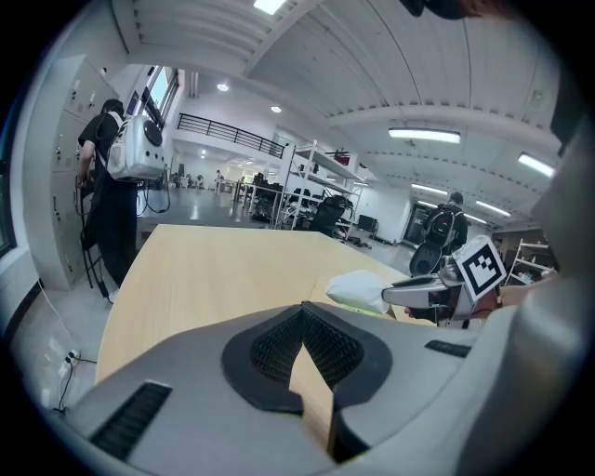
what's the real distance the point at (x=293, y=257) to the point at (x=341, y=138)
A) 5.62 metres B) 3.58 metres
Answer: B)
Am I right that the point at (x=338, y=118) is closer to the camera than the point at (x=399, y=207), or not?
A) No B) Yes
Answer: B)
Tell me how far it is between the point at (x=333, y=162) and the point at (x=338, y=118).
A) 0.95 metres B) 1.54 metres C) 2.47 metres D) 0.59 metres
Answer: A)
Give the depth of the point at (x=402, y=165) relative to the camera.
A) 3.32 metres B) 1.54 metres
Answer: A)
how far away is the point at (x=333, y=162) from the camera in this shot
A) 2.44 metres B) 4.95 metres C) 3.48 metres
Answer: A)
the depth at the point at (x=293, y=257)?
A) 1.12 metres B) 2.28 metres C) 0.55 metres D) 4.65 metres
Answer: C)
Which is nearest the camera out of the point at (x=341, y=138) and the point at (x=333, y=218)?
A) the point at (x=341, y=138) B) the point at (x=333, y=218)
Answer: B)
